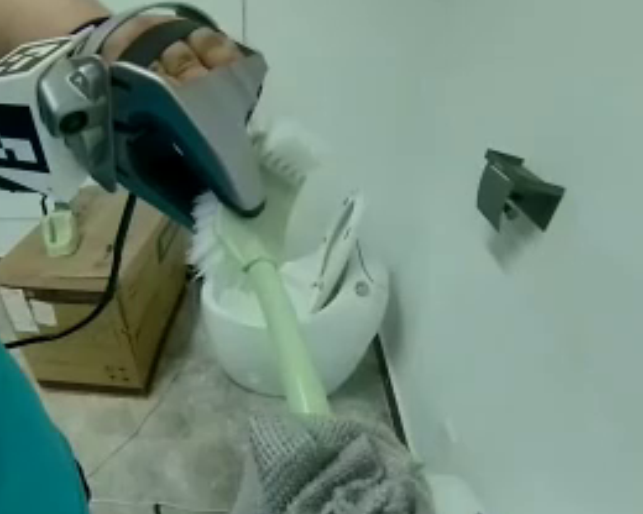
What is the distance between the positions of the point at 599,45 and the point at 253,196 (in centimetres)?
75.0

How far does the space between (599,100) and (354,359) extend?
1.140 metres

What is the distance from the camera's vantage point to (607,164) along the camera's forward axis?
1.782ft

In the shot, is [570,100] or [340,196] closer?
[570,100]

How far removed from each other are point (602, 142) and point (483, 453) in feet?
2.449

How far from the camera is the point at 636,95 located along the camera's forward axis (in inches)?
19.09

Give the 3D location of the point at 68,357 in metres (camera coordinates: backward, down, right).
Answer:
(-1.302, 0.335, -0.981)

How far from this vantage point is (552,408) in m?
0.579

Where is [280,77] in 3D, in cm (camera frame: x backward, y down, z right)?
(-164.7, -78.6, -19.0)

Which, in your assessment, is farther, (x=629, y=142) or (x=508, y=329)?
(x=508, y=329)

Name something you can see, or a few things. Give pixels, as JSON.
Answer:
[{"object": "green handle", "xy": [285, 344]}]

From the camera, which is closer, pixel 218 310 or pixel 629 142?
pixel 629 142

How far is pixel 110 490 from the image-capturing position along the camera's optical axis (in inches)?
41.78

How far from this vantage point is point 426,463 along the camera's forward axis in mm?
1072

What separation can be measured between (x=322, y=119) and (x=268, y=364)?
1103mm

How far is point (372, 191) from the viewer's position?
1.902 metres

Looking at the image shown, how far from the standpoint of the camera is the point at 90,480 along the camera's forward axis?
3.549ft

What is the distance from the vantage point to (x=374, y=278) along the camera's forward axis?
1284 millimetres
